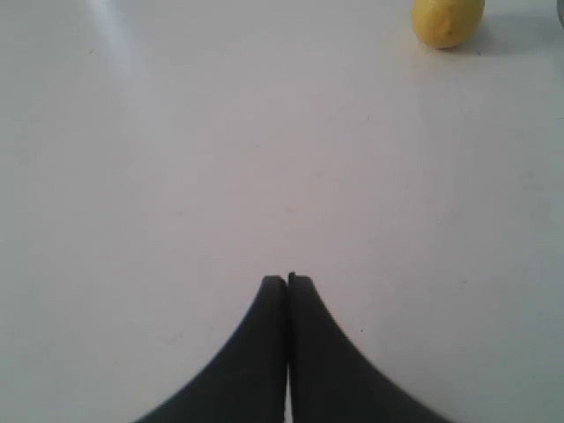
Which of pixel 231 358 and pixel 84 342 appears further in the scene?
pixel 84 342

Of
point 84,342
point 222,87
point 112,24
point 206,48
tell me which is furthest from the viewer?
point 112,24

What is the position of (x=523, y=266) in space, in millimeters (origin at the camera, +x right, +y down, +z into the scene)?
(129, 40, 233)

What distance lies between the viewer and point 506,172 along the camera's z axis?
0.911ft

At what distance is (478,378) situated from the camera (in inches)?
7.79

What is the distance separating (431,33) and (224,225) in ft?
0.757

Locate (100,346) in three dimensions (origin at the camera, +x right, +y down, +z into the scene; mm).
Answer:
(-93, 80, 226)

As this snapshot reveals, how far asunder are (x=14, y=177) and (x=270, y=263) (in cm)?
21.0

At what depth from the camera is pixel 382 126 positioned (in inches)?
12.54

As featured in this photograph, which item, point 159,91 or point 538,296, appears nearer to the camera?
point 538,296

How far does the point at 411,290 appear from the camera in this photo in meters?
0.230

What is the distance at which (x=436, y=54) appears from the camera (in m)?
0.372

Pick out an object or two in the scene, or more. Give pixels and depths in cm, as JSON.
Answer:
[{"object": "lemon", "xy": [448, 19], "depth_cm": 33.9}]

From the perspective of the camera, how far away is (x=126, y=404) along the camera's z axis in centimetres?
20.6

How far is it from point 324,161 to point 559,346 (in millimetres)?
167

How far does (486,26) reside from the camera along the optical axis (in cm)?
39.1

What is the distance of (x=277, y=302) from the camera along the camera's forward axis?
0.099m

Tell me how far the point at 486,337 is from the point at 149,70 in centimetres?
34.6
